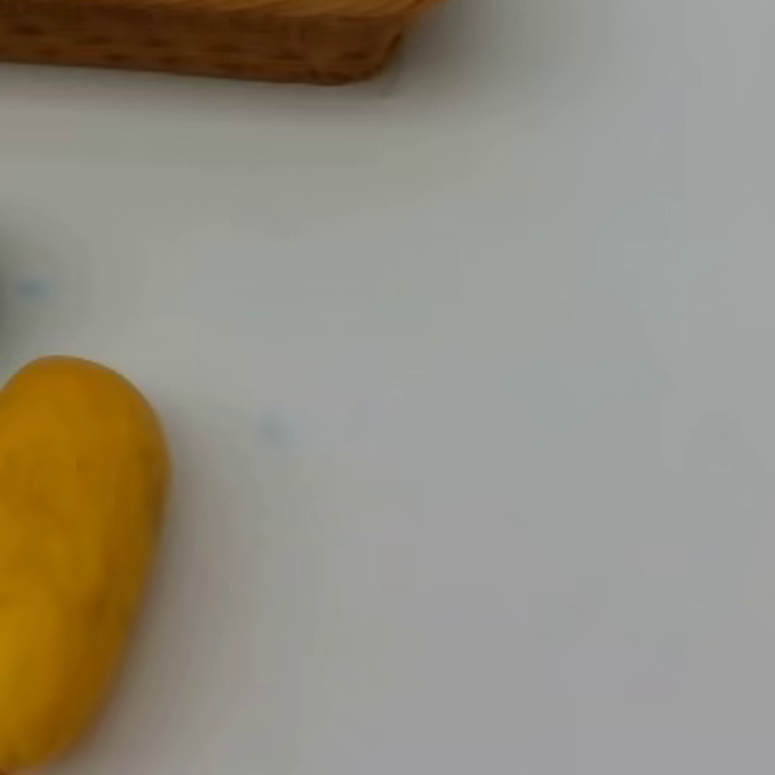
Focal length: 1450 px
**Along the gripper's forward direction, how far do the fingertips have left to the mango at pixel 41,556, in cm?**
20.2

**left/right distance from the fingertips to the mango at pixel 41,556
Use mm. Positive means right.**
-82

